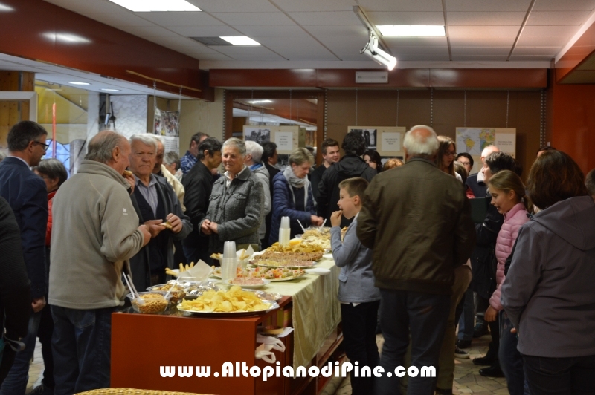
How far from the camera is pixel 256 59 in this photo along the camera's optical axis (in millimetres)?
9742

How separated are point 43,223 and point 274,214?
2598mm

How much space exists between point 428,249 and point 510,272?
0.60 metres

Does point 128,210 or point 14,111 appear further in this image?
point 14,111

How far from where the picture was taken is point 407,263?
337 cm

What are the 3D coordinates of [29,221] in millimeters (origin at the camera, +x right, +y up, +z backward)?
(-1574, -142, -3844)

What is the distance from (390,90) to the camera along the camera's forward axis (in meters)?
10.1

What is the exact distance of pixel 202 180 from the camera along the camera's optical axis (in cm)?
530

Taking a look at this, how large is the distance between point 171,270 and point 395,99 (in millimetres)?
7078

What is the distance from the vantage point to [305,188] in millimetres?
6332

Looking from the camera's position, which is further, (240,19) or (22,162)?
(240,19)

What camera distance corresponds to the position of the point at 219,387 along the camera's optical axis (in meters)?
2.94

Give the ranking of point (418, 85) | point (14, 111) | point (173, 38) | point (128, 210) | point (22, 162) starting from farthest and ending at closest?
1. point (418, 85)
2. point (173, 38)
3. point (14, 111)
4. point (22, 162)
5. point (128, 210)

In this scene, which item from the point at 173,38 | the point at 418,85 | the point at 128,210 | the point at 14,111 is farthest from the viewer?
the point at 418,85

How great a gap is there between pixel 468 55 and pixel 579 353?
273 inches

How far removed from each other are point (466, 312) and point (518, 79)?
15.4 ft

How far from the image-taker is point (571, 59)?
7621 mm

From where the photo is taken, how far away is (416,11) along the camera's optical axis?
6.37 metres

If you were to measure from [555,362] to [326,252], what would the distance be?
2.62 metres

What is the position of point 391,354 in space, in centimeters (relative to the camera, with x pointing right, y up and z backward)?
(51, -85, -355)

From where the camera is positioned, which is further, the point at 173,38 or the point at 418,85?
the point at 418,85

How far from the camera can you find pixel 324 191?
605cm

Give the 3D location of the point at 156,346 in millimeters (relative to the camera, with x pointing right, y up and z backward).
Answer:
(-646, -683, -3000)
